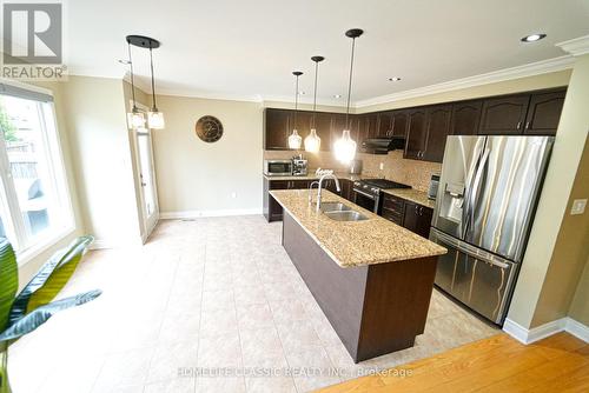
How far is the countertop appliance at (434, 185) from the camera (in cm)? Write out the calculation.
Endpoints: (435, 173), (432, 199)
Real size ≈ 37.2 cm
Apparent size = √((435 − 432)² + (199 − 173)²) = 26 px
Focal length ≈ 240 px
Distance = focal length × real size / apparent size = 240 × 37.2 / 26 = 343.4 cm
